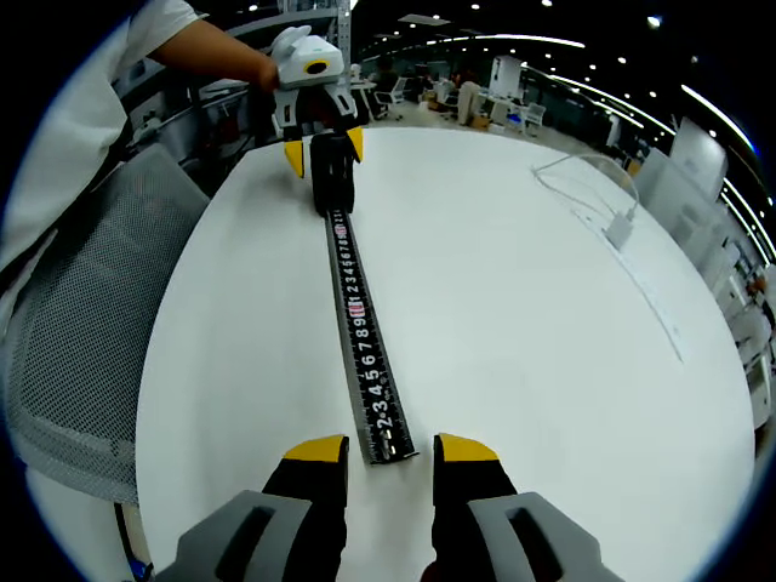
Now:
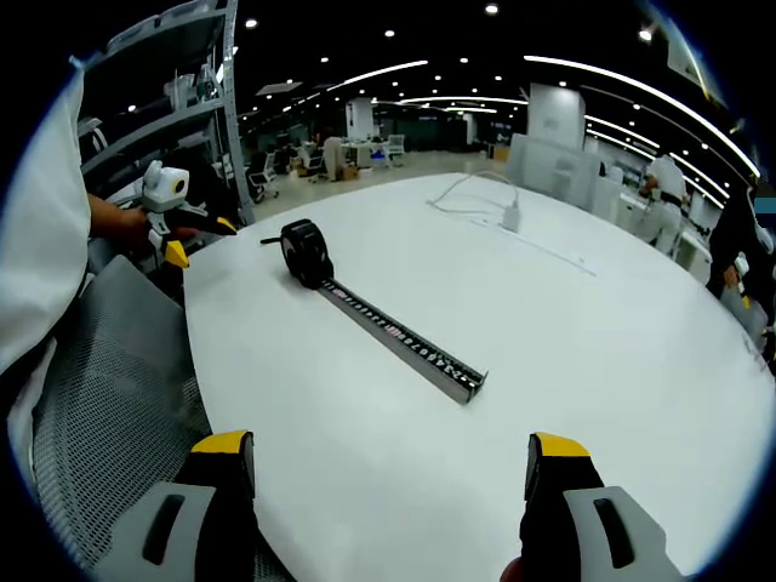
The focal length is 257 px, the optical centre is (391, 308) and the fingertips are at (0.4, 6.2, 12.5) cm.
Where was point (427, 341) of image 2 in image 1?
[383, 346]
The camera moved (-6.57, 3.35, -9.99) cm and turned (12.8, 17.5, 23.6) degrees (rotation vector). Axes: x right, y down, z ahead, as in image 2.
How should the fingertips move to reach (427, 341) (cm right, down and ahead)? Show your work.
In image 1: (383, 346)
Lens distortion: small
Corrected for the turn = (383, 346) rotated by (-12.8, -17.5, -23.6) degrees = (331, 427)
Parallax in x = 331 - 427 = -96 px
Pixels from centre = 331 - 391 = -60 px
Depth = (focal length * move right - pixels from centre * move ahead) / parallax = (257 * (-6.57) - (-60) * (-9.99)) / (-96) = (-1688.49 - 599.4) / (-96) = -2287.89 / (-96) = 23.8 cm
Right of the camera = (x - centre x) * depth / focal length = (427 - 391) * 23.8 / 257 = 3.3 cm
Down from the camera = (y - centre y) * depth / focal length = (341 - 308) * 23.8 / 257 = 3.1 cm
From the fingertips = (right, down, depth) - fingertips = (3.3, 3.1, 23.8) - (0.4, 6.2, 12.5) = (2.9, -3.1, 11.3) cm
Is that point where the fingertips would close? no
